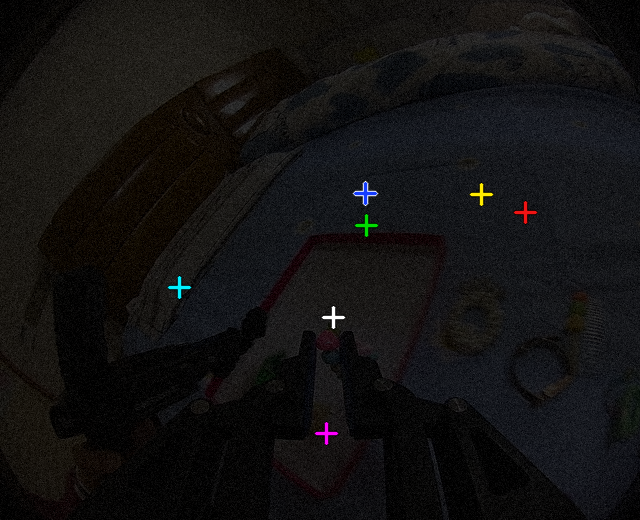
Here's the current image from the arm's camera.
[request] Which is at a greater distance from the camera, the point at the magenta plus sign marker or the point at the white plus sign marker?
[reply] Of the point at the magenta plus sign marker and the point at the white plus sign marker, the one with the larger depth is the point at the white plus sign marker.
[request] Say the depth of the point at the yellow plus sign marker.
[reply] The point at the yellow plus sign marker has a depth from the camera of 28.5 cm.
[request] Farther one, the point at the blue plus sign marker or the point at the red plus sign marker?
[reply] Of the pair the point at the blue plus sign marker and the point at the red plus sign marker, the one farther out is the point at the blue plus sign marker.
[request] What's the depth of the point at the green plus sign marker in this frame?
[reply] The camera is separated from the point at the green plus sign marker by 37.6 cm.
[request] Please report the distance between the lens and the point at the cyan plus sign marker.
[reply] The point at the cyan plus sign marker has a depth from the camera of 55.2 cm.
